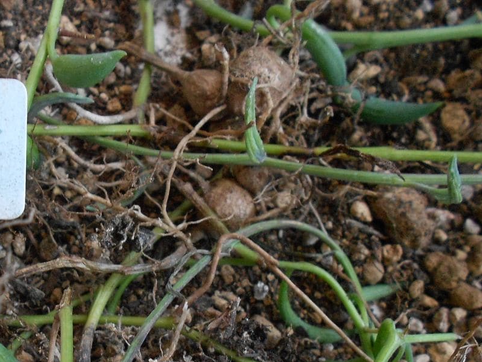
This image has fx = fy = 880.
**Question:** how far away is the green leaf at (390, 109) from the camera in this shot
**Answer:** It's 17.2 centimeters away.

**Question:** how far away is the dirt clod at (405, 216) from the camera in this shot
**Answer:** It's 17.3 centimeters away.

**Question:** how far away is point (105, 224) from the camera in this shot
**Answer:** It's 15.1 centimeters away.

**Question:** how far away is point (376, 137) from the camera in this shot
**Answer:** It's 18.0 centimeters away.

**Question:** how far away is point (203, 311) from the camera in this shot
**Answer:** It's 16.2 centimeters away.

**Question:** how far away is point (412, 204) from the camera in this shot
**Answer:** It's 17.3 centimeters away.

